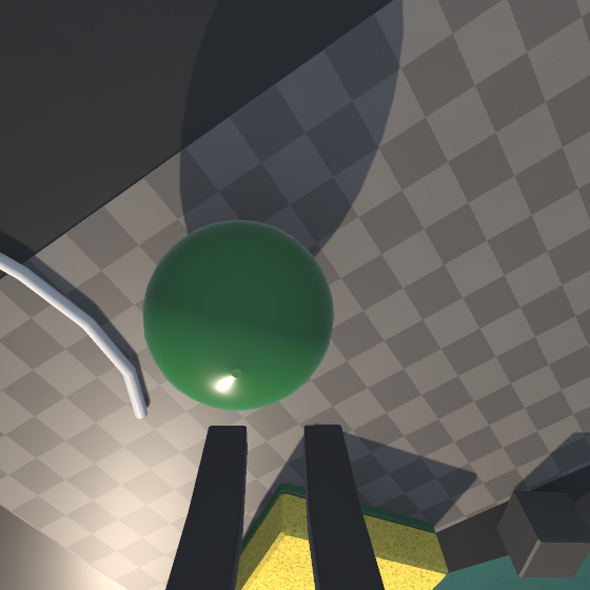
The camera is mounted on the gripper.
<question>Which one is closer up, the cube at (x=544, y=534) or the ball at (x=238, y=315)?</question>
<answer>the ball</answer>
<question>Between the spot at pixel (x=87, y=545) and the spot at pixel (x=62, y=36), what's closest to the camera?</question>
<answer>the spot at pixel (x=62, y=36)</answer>
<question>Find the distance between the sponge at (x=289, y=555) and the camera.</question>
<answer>10.2in</answer>
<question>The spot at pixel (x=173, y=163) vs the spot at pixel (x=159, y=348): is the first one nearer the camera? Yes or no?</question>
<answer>no</answer>
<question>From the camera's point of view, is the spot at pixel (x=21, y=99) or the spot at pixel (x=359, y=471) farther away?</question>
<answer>the spot at pixel (x=359, y=471)</answer>
